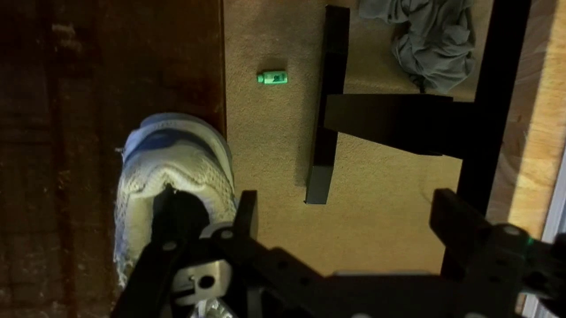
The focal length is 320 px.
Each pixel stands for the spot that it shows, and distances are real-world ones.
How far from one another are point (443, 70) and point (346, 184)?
20.53 inches

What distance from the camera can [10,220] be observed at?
0.27 m

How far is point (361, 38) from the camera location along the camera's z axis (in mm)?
1106

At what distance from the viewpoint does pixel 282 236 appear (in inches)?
47.25

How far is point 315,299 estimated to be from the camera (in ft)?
0.25

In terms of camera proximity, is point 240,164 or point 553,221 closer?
point 553,221

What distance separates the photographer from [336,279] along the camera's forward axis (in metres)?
0.08

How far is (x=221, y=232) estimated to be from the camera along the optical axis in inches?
4.49

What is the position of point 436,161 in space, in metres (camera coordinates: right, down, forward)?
(0.600, 0.004, 1.289)

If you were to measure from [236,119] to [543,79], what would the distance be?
85.6cm

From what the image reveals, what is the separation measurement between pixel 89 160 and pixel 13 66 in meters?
0.09

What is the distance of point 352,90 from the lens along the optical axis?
3.715ft

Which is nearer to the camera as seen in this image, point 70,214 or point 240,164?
point 70,214

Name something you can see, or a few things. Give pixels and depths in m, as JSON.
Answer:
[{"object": "carpet", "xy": [274, 150], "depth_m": 1.121}]

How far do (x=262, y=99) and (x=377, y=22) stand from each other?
47.7 cm

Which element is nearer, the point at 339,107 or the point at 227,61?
the point at 339,107

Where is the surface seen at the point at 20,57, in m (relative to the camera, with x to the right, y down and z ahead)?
(-0.207, -0.081, 0.254)

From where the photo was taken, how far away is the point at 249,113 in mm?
1077
